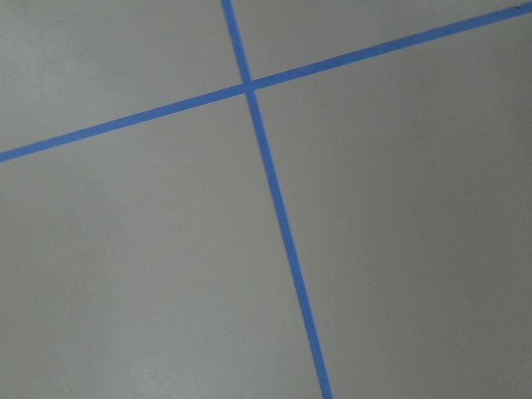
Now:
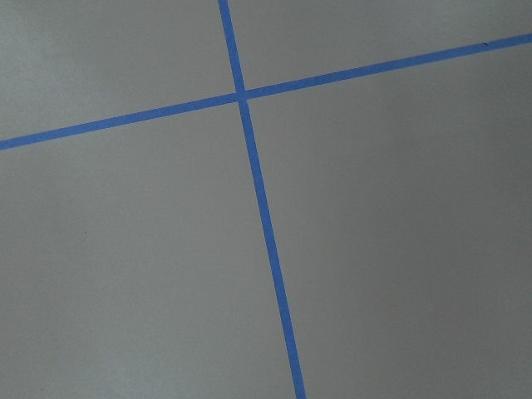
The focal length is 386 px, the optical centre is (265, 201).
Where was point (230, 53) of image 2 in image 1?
[234, 41]
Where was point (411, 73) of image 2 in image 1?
[433, 47]
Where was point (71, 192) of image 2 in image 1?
[83, 198]
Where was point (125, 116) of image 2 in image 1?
[130, 117]
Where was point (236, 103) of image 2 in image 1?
[243, 95]
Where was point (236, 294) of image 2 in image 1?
[255, 294]
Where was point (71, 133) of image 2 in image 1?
[78, 138]
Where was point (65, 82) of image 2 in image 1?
[68, 86]
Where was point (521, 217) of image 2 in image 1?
out of view
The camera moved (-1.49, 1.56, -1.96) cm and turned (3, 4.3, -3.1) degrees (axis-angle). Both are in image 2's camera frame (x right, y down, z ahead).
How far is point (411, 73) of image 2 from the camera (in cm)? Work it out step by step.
Match in image 1: (433, 47)
Lens distortion: small
With the camera's turn undone = (433, 47) rotated by (-3, -4.3, 3.1) degrees = (404, 82)
Parallax in y = 82 - 73 = 9 px, too small to triangulate
Depth by eye ≈ 40.6 cm
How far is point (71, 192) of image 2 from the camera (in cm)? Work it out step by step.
Match in image 1: (83, 198)
Lens distortion: small
With the camera's turn undone = (83, 198) rotated by (-3, -4.3, 3.1) degrees = (46, 207)
Parallax in x = 46 - 71 = -25 px
Pixels from centre = 46 - 265 = -219 px
Depth = (focal length * move right - pixels from centre * move ahead) / parallax = (386 * (-1.49) - (-219) * (-1.96)) / (-25) = (-575.14 - 429.24) / (-25) = -1004.38 / (-25) = 40.2 cm
